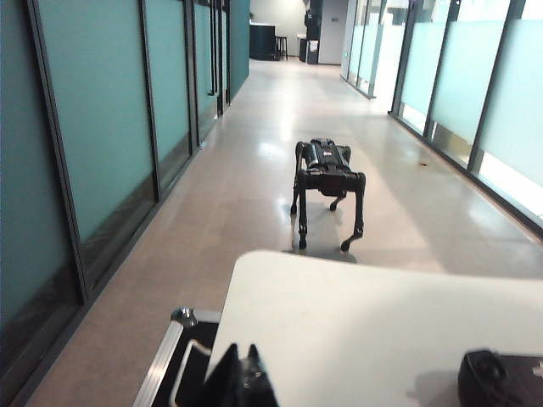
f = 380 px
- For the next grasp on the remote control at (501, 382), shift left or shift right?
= right
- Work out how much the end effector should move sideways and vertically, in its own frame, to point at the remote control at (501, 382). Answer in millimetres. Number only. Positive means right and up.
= [222, -252]
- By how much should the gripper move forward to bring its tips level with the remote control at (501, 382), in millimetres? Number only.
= 180
